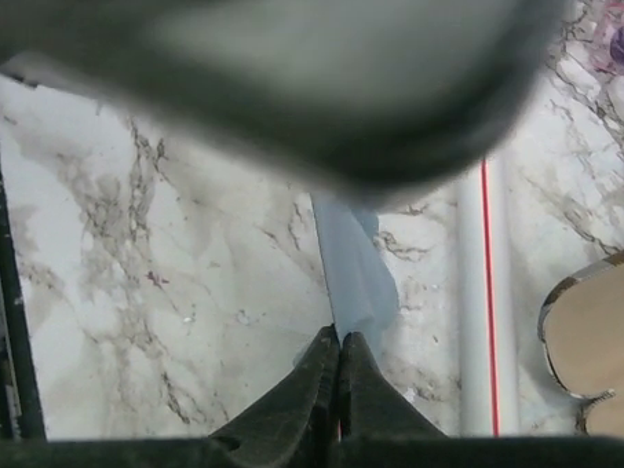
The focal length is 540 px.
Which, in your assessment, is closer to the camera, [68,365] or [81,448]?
[81,448]

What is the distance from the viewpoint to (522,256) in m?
0.270

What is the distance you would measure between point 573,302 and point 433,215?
0.317ft

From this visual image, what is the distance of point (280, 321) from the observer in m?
0.282

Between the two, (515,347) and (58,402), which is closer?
(515,347)

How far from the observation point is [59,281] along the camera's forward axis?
1.055 feet

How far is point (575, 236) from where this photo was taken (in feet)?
0.885

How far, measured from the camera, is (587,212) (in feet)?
0.900

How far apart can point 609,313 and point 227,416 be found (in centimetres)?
18.8

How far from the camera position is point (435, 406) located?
0.806 feet

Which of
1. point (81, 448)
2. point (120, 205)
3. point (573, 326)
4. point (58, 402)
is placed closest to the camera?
point (81, 448)

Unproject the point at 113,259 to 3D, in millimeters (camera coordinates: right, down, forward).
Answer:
(-113, 15, 321)

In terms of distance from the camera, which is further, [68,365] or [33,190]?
[33,190]

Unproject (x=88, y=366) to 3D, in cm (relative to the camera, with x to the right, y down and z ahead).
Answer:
(-11.8, 7.1, 29.3)

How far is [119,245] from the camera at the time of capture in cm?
32.5

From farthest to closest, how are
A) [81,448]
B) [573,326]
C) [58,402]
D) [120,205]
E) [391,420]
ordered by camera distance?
1. [120,205]
2. [58,402]
3. [573,326]
4. [391,420]
5. [81,448]

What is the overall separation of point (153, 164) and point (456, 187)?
0.185 m

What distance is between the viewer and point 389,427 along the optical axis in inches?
3.12

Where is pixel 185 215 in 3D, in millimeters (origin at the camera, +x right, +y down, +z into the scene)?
(-73, -10, 325)

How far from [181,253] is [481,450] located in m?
0.295

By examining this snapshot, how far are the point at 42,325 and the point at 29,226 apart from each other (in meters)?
0.068

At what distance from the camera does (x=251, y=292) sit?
0.962ft

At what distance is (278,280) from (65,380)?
124mm
